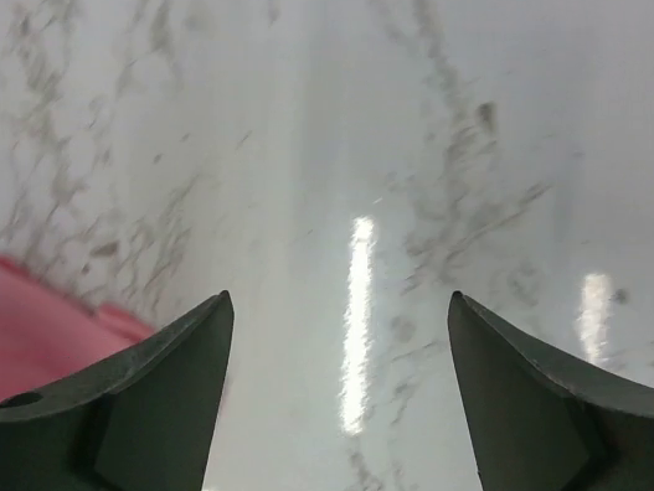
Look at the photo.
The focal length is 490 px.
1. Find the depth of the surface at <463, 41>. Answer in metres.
Estimated at 0.212 m.
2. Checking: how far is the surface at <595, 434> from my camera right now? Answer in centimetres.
Approximately 6.2 cm.
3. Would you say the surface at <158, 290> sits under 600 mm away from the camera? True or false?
true
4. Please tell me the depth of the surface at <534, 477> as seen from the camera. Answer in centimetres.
It's 8.2 cm away.
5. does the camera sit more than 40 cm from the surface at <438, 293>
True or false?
false
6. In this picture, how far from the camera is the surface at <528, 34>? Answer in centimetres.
I'd estimate 20.2 cm.
